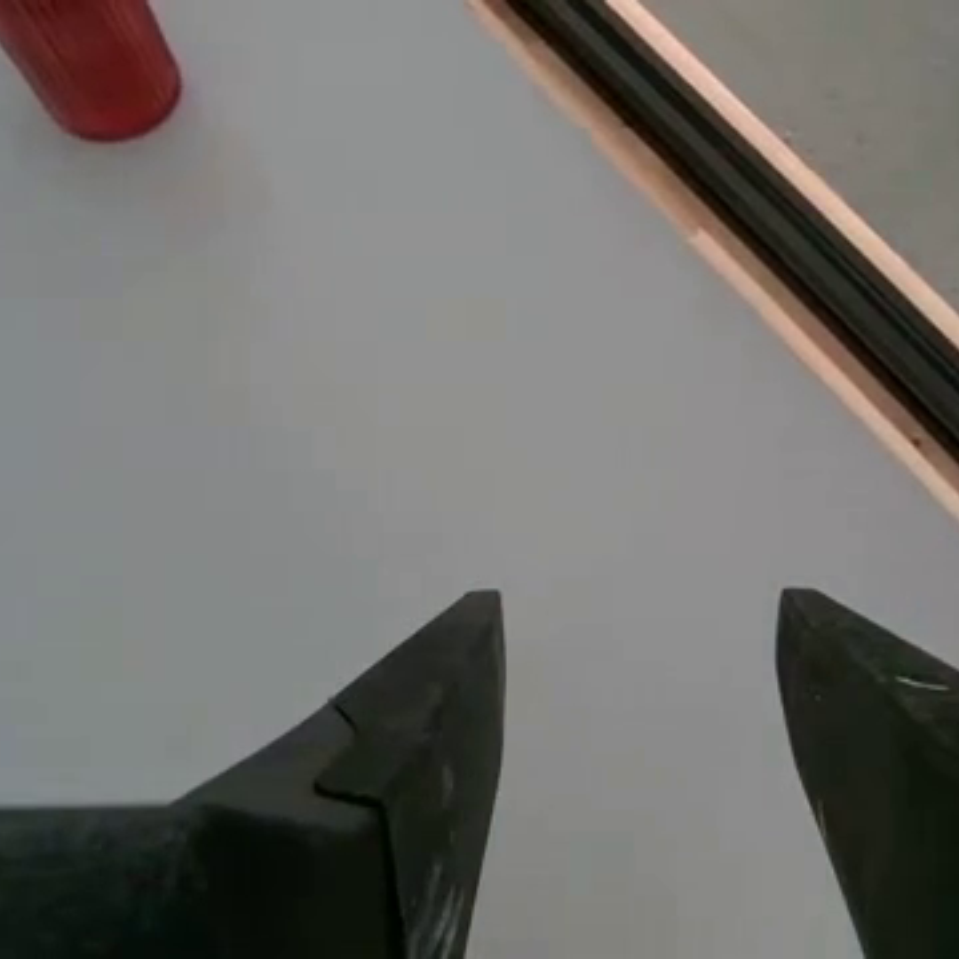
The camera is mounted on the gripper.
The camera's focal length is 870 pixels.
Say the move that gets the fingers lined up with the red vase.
left 17.2 cm, up 9.3 cm
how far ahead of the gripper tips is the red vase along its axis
22.6 cm
